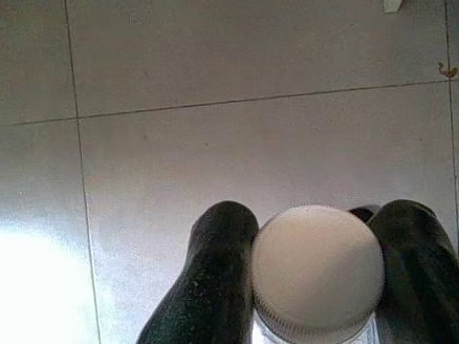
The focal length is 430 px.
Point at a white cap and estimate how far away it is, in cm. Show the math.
Position in the image: (318, 269)
Edge pixels: (253, 276), (383, 276)
Size in the image = 383 - 253 = 130 px
Actual size: about 2.5 cm
Depth = focal length * actual size / size in the image = 430 * 2.5 / 130 = 8.3 cm
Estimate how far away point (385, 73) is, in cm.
62.7
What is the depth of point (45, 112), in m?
0.688
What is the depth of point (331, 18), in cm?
62.8
